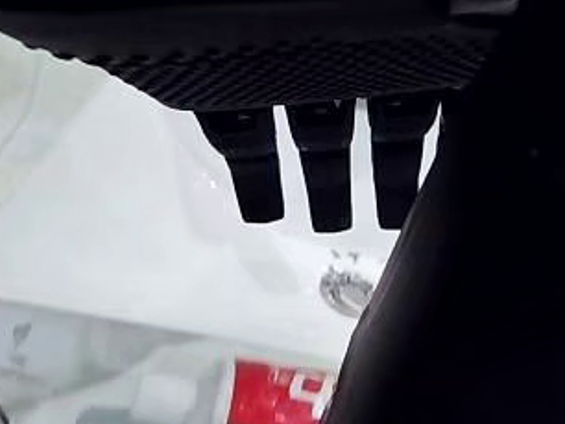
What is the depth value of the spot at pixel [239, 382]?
7.2 inches
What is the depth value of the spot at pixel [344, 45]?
2.7 inches
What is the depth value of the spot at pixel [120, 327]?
8.8 inches
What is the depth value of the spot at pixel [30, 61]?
14.6 inches
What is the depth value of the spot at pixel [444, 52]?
2.6 inches
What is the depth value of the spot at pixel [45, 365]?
8.0 inches
